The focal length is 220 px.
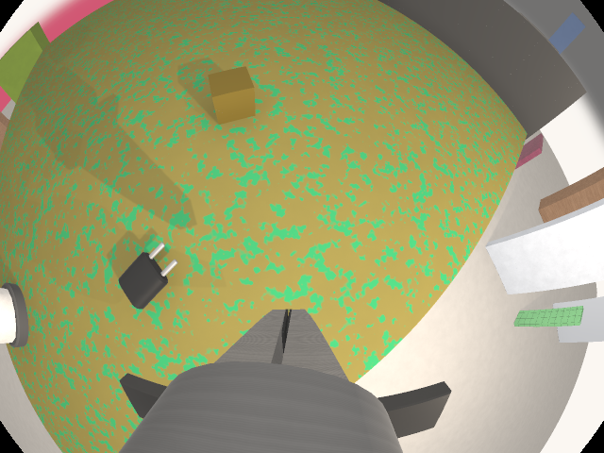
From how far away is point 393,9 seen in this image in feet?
1.38

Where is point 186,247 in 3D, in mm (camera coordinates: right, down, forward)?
(-98, 18, 171)

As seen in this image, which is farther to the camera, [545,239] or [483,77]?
[545,239]

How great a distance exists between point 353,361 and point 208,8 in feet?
2.22

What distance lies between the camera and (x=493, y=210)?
235 millimetres

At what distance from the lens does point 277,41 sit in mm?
266

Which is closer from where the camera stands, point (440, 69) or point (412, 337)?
point (440, 69)

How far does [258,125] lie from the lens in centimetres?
21.3

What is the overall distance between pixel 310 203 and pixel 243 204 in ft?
0.19

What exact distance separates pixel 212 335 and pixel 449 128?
1.285 feet

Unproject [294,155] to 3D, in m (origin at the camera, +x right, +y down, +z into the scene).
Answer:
(-0.007, -0.069, 0.208)

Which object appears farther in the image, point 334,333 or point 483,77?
point 483,77

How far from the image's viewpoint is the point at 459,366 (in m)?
0.79

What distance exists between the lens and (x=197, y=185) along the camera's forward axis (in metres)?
0.19

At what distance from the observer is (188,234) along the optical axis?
0.17 meters

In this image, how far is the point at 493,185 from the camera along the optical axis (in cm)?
24.9

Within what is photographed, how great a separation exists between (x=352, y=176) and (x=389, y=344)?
16.4 centimetres
